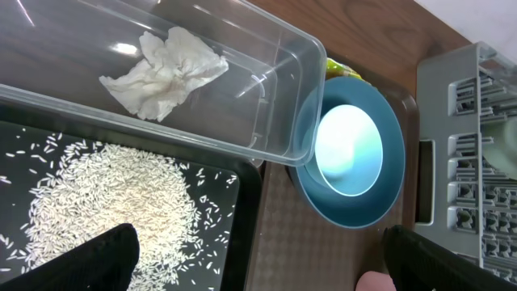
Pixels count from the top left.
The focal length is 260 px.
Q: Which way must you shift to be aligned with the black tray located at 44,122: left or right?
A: left
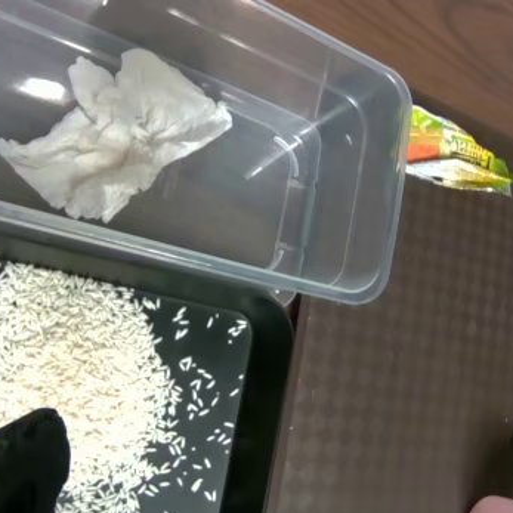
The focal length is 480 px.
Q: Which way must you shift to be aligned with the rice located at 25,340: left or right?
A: left
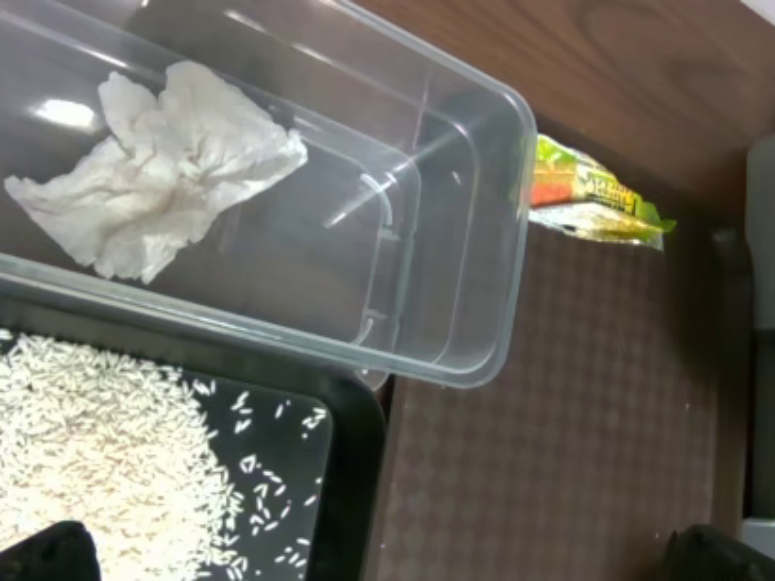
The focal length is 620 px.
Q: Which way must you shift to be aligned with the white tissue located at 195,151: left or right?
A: left
